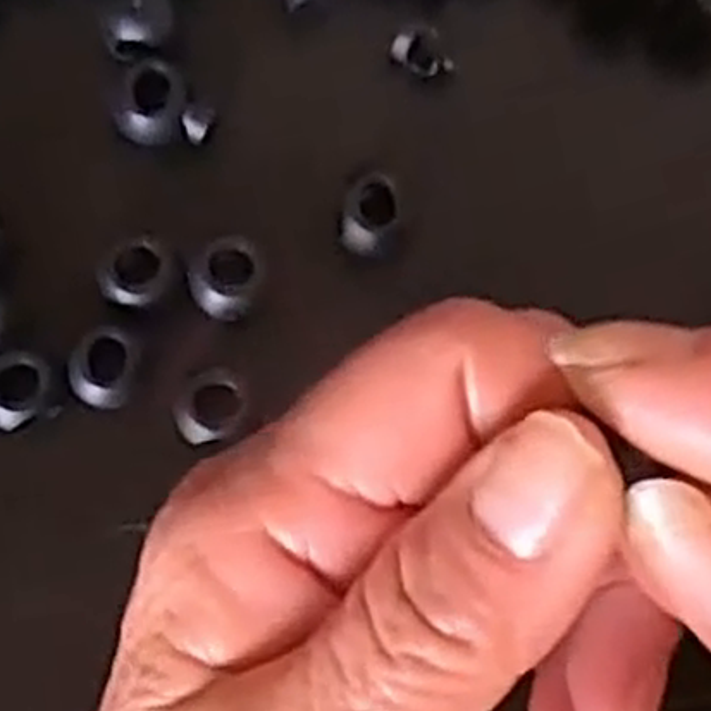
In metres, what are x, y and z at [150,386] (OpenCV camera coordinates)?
(-0.037, 0.006, 0.232)

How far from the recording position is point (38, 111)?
0.792ft

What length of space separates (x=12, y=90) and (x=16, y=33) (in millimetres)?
10

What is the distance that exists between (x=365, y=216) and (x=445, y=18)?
44mm

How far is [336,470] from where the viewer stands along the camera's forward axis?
0.165m

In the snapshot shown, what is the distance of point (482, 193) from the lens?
25.2 cm

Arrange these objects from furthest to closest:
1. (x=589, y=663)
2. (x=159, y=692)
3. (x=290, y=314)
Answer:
(x=290, y=314) > (x=589, y=663) > (x=159, y=692)

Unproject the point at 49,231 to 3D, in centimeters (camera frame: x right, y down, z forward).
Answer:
(-5.7, -2.3, 24.0)

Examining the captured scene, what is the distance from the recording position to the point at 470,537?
152 mm

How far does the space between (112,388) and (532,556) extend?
0.332 ft

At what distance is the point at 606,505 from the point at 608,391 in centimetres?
1.3

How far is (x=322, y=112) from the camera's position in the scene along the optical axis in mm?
250

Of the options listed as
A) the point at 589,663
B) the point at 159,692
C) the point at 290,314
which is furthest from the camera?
the point at 290,314

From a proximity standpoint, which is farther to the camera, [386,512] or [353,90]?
[353,90]

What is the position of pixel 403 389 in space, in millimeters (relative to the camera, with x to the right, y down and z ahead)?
(6, 5, 165)

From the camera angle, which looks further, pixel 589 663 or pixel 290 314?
pixel 290 314

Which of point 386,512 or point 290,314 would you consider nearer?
point 386,512

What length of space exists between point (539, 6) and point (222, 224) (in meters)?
0.074

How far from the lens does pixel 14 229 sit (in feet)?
0.779

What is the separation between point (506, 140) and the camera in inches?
9.98

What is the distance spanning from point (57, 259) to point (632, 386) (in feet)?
0.416

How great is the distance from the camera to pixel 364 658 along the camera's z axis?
15.0cm

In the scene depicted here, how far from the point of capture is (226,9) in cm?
24.7
